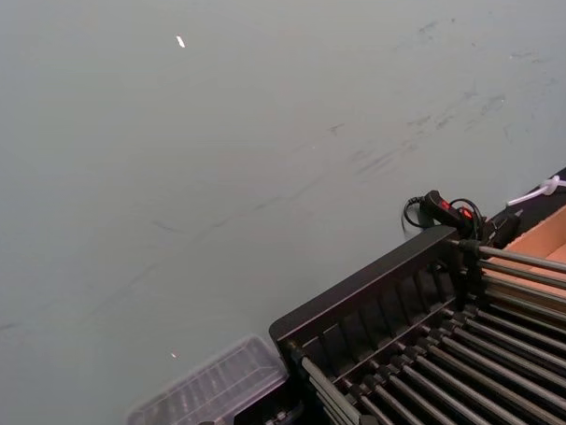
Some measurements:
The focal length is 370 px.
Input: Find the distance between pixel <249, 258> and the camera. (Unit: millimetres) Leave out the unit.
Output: 420
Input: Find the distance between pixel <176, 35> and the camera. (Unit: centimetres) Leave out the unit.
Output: 34.5
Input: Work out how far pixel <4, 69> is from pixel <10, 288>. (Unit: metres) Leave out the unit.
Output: 0.199
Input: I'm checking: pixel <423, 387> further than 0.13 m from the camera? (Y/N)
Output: Y
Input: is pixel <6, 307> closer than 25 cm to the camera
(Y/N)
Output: N
